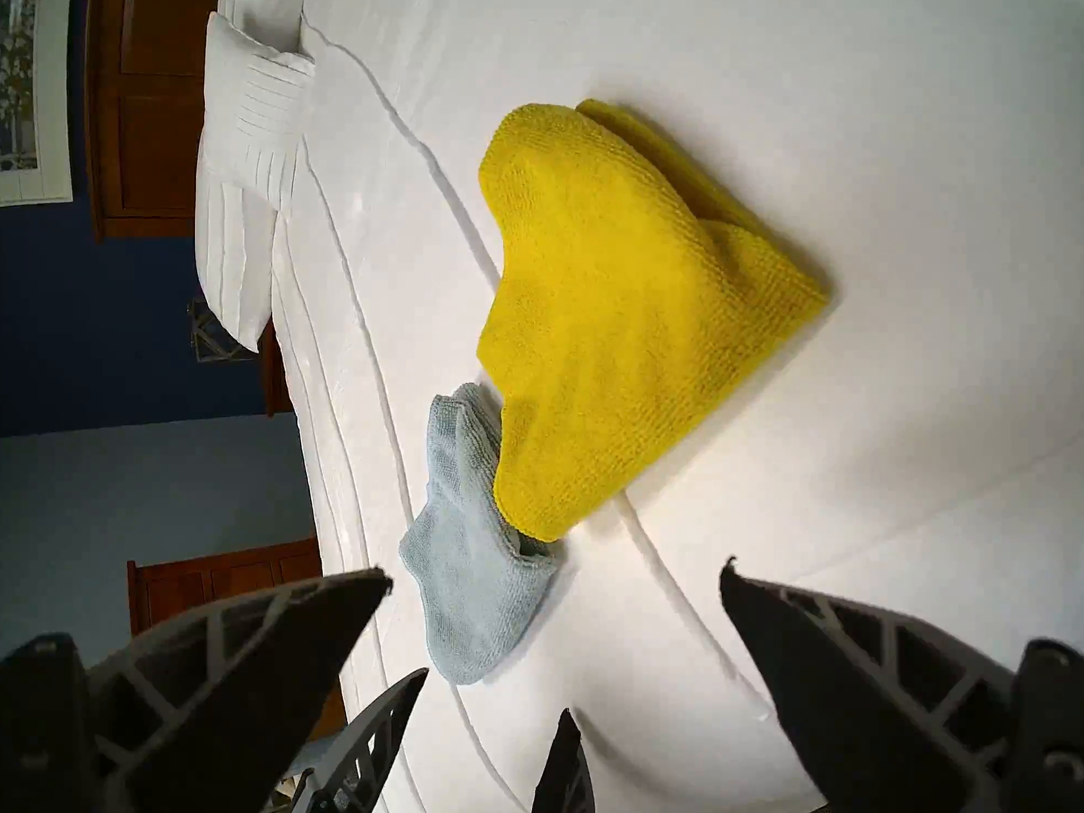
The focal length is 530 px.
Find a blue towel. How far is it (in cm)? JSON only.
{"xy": [484, 576], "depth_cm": 29.2}
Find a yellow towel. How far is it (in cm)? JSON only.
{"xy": [644, 294], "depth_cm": 17.1}
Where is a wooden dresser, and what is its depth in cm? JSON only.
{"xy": [162, 592], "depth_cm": 160.2}
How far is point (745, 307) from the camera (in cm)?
14.3
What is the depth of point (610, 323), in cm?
18.9
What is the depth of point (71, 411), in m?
2.215
